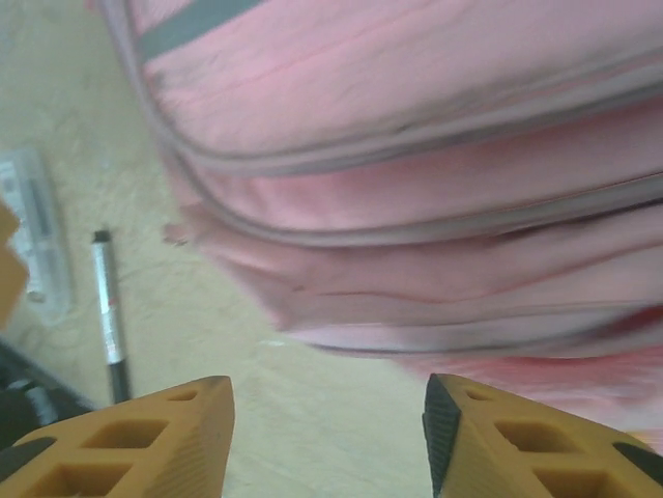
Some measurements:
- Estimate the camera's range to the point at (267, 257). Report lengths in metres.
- Approximately 0.16 metres.
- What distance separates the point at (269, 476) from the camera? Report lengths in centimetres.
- Somewhere near 26 centimetres.
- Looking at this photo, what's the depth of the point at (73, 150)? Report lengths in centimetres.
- The depth is 29 centimetres.
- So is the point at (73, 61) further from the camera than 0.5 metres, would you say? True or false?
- False
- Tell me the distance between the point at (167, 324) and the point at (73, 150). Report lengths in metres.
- Close to 0.14 metres.
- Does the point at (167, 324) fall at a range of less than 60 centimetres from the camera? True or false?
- True
